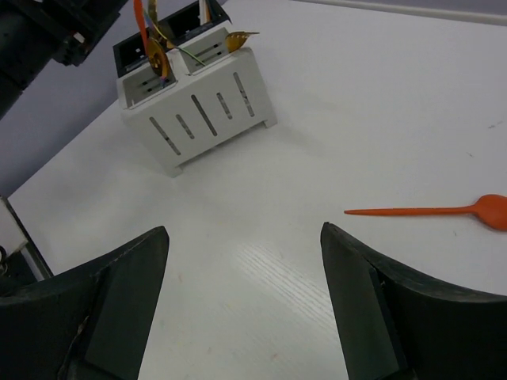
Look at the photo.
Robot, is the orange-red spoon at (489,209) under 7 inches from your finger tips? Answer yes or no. No
